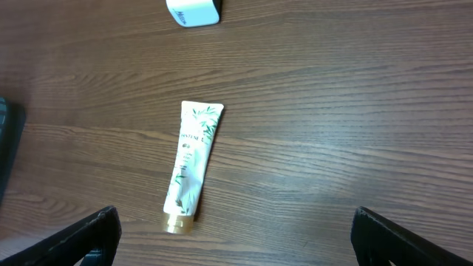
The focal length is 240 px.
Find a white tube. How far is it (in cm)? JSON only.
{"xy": [201, 114], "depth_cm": 40.3}
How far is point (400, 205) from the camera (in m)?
0.308
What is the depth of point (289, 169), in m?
0.362
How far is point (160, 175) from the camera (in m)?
0.435
